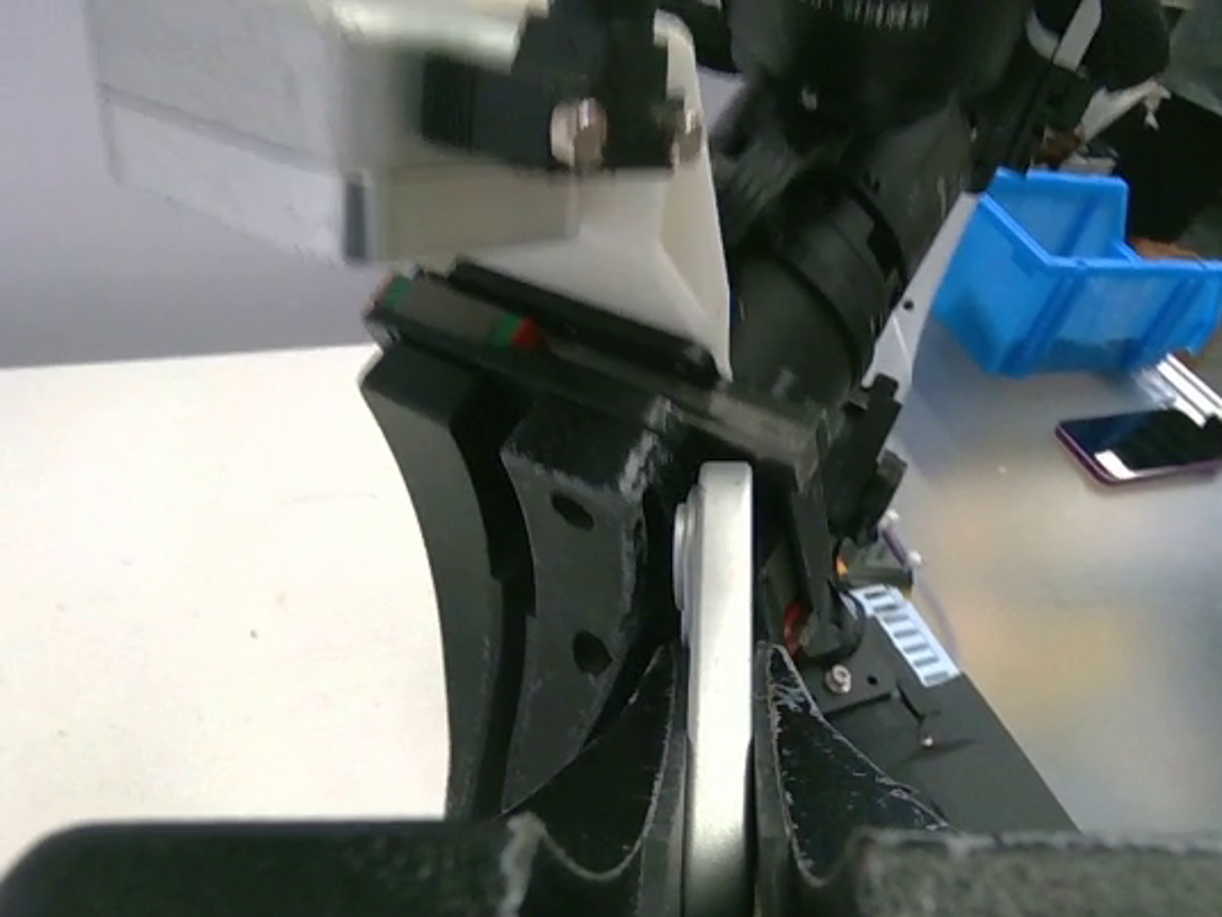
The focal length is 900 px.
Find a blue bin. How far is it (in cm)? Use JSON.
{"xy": [1045, 290], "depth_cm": 67.9}
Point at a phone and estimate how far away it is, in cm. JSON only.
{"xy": [1136, 445], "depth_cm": 71.8}
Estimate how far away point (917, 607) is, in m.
0.54
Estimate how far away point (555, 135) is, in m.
0.09
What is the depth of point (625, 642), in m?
0.15
